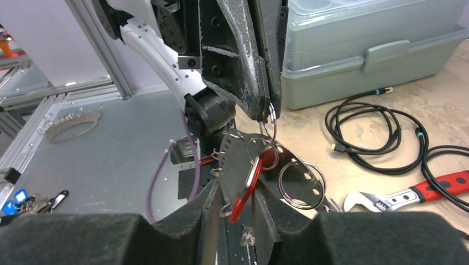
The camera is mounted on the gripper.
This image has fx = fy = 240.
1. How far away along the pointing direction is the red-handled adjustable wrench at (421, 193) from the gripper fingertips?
around 114 mm
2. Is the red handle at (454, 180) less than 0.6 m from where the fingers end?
yes
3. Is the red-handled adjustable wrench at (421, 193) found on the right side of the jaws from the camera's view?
yes
